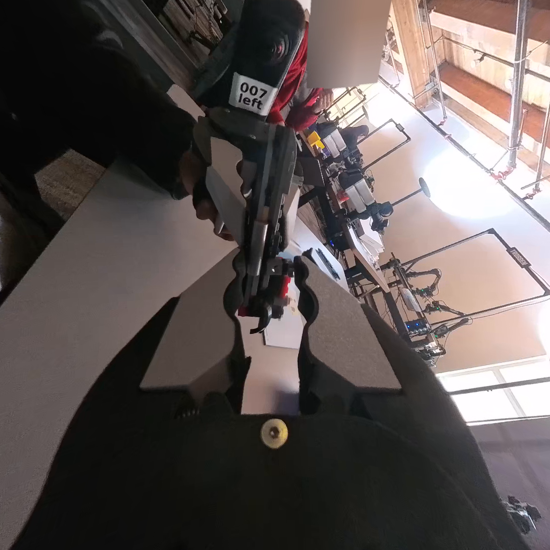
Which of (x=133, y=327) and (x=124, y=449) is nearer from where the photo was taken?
(x=124, y=449)

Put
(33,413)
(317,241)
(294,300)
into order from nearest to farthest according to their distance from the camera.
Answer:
1. (33,413)
2. (294,300)
3. (317,241)

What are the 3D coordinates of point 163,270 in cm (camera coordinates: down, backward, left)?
(-0.5, -25.4, 12.3)

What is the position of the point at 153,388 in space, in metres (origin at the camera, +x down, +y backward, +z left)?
(0.031, -0.062, 0.033)

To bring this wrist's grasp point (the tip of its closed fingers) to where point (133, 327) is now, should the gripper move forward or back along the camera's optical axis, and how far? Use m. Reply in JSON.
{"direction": "forward", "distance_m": 0.052}

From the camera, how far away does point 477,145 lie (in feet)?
13.595

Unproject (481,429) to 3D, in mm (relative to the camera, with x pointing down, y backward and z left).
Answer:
(1709, -2547, -2281)

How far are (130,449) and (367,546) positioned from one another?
47 millimetres

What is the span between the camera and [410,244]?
4.163 meters

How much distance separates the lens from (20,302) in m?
0.155

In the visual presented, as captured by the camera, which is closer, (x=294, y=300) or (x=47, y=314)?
(x=47, y=314)

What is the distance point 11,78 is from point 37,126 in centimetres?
4.0

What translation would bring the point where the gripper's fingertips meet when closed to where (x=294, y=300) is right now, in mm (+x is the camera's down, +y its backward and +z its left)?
(66, -318, -41)

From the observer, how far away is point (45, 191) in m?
0.899

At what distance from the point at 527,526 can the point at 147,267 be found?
254.9 centimetres

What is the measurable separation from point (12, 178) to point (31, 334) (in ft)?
0.665

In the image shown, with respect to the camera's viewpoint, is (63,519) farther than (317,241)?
No

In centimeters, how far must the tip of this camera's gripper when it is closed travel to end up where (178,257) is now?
17.0

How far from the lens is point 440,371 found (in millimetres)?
3234

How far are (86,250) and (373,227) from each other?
5.168 ft

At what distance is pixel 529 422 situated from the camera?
2378mm

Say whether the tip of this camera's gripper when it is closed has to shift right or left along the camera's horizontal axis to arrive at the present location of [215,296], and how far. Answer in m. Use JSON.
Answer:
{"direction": "left", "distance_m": 0.023}

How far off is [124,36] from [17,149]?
1.657m

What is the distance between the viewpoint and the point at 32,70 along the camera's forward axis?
205 mm

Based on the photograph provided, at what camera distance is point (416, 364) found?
71 millimetres

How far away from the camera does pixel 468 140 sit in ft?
13.983

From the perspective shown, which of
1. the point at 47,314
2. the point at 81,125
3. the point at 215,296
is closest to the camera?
the point at 215,296
